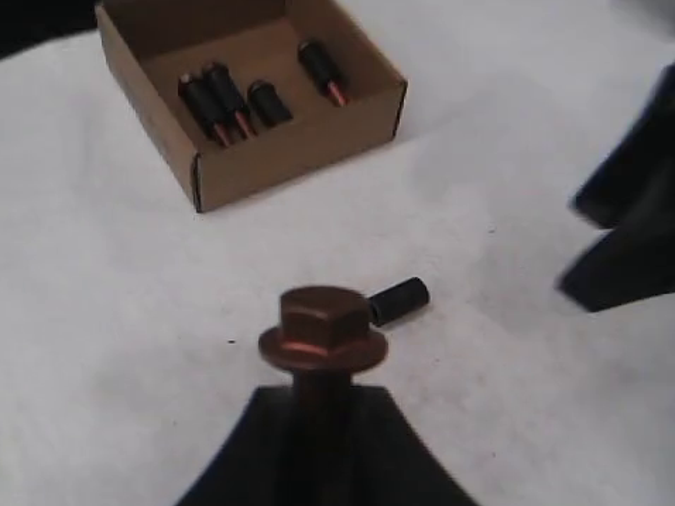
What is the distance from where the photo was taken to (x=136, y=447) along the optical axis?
35.1 centimetres

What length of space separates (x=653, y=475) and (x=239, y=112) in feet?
1.095

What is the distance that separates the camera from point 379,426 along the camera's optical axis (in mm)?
100

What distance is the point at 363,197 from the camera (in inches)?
18.30

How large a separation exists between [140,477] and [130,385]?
50 mm

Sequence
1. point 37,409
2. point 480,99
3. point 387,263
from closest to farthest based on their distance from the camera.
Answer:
1. point 37,409
2. point 387,263
3. point 480,99

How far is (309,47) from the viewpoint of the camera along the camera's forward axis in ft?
1.708

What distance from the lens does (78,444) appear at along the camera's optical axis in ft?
1.141

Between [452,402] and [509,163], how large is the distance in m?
0.192

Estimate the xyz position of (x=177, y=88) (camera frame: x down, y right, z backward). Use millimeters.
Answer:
(-121, -118, -504)

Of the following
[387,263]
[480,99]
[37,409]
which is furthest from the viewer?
[480,99]

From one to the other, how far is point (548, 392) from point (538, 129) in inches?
8.37

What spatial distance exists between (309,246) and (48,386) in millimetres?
171

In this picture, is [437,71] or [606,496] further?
[437,71]

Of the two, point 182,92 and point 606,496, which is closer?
point 606,496

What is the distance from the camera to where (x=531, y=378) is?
0.397m

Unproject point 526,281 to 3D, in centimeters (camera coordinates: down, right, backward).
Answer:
(1.8, 11.7, -43.6)

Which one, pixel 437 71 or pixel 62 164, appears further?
pixel 437 71

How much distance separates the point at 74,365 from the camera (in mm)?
373

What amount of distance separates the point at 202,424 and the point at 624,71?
433 millimetres

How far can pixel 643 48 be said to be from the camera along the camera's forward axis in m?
0.585

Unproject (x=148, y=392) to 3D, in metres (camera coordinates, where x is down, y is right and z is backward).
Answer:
(0.075, -0.101, -0.368)

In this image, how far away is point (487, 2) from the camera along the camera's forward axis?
607mm
